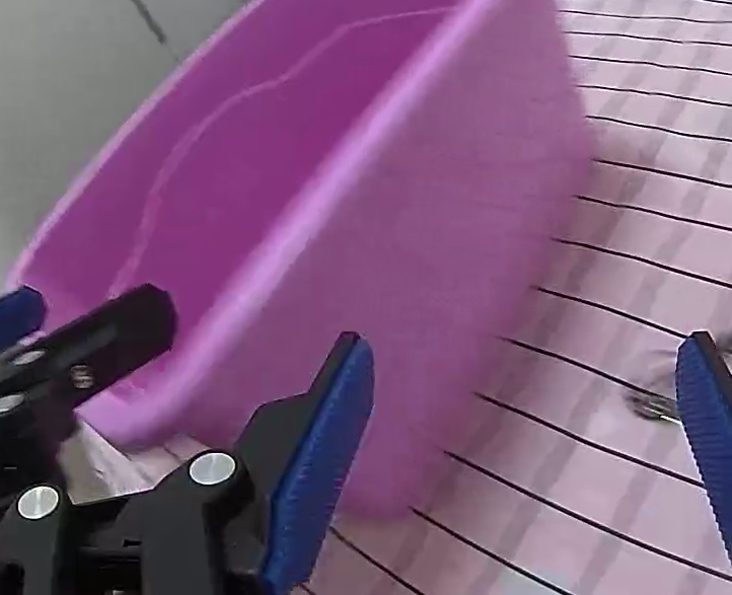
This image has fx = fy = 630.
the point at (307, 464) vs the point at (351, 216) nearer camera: The point at (307, 464).
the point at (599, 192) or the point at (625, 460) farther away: The point at (599, 192).
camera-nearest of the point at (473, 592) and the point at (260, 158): The point at (473, 592).
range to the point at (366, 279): 257 mm.
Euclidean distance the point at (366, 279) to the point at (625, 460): 164 mm.
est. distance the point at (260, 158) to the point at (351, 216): 257 mm.
